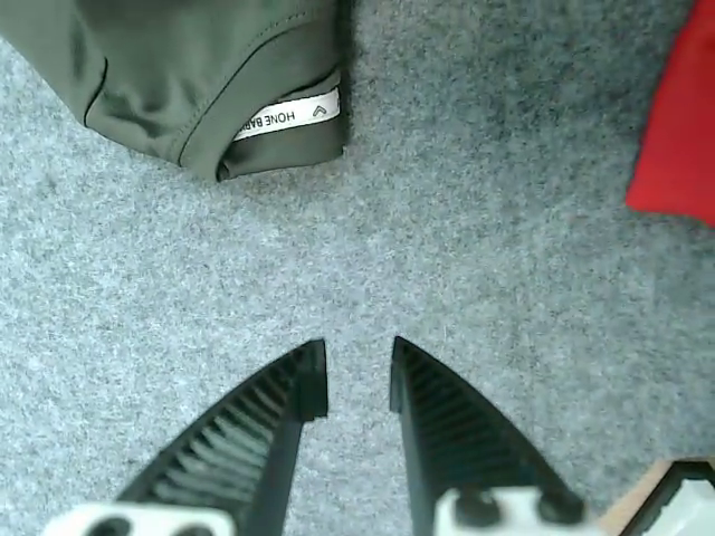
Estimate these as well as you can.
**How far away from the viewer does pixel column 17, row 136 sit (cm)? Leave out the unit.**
26.2

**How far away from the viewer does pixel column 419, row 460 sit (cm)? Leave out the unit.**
9.1

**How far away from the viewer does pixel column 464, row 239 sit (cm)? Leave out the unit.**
21.8

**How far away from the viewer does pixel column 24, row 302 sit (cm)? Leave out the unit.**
28.6

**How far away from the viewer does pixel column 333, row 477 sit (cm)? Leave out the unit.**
26.3

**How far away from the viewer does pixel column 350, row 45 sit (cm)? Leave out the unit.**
21.1

